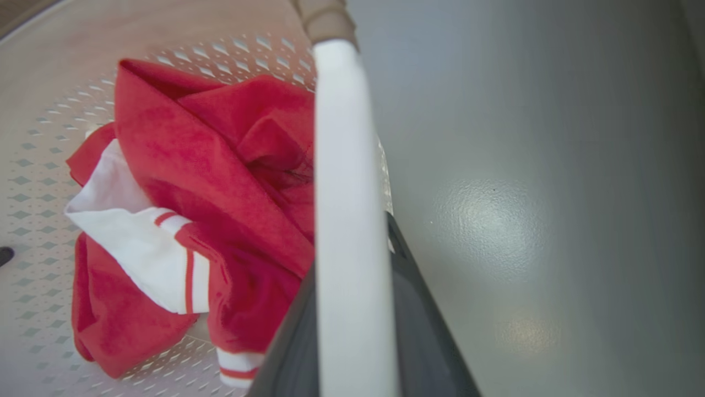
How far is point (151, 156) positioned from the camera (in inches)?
5.50

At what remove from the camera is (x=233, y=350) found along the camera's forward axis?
0.116 meters

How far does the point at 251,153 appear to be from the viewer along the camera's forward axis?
0.495 ft

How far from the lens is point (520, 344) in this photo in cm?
16.4

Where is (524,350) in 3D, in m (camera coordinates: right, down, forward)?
(0.106, 0.095, 0.163)

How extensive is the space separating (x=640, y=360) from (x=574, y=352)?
4.0cm

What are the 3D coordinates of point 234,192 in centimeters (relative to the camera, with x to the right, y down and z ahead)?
(-6.1, -0.3, 13.8)

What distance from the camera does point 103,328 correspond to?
17.8cm

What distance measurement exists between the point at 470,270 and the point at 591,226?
7.4cm

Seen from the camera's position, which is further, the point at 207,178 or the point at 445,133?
the point at 445,133

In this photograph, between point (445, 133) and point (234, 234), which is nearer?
point (234, 234)

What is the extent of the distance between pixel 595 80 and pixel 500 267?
128mm

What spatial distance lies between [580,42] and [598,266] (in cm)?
13.7

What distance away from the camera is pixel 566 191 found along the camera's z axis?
16.0 cm

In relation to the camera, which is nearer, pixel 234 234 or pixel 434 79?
pixel 234 234

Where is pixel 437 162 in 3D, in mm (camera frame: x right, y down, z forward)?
(57, -23, 181)

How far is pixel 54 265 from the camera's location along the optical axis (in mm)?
186

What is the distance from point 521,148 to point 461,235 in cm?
6.6

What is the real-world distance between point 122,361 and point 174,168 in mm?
153

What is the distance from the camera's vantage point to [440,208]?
0.589 ft

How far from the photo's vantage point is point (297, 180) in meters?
0.167
